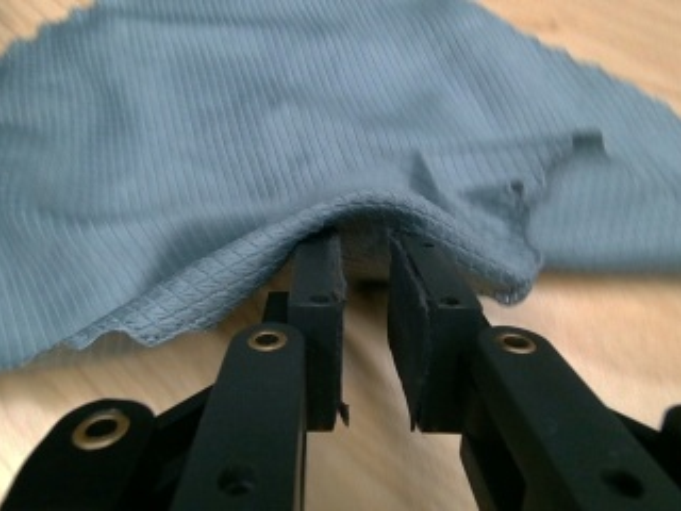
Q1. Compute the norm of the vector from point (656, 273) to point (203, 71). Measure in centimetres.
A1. 16.2 centimetres.

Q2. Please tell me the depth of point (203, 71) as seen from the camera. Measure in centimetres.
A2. 17.0 centimetres.

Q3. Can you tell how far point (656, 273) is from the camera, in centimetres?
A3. 12.9 centimetres.

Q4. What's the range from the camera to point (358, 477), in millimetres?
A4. 109 millimetres.

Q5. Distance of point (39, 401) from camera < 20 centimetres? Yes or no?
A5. Yes.

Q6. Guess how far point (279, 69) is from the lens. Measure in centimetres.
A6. 17.2 centimetres.

